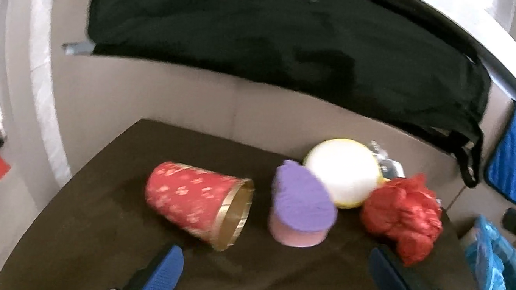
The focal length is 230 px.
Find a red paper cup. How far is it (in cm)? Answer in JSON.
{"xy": [208, 203], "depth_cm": 17.2}
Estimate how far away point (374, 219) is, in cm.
25.6
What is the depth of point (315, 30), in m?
0.232
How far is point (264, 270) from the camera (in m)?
0.201
